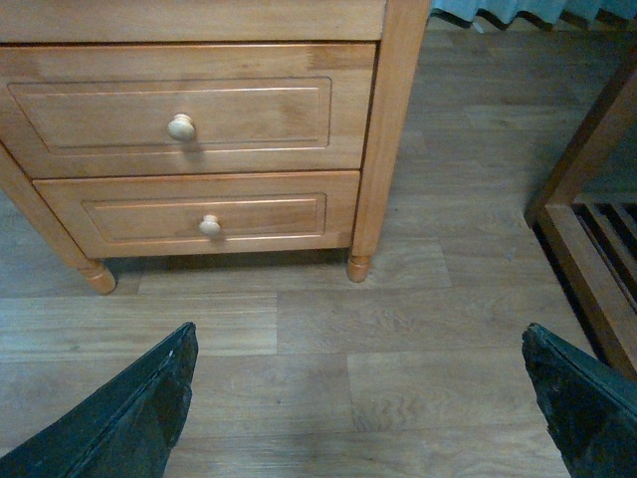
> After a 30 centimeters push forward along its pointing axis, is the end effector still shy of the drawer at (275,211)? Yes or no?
yes
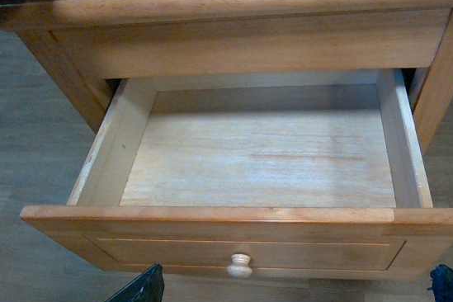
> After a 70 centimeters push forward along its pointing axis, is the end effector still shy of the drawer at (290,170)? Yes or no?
no
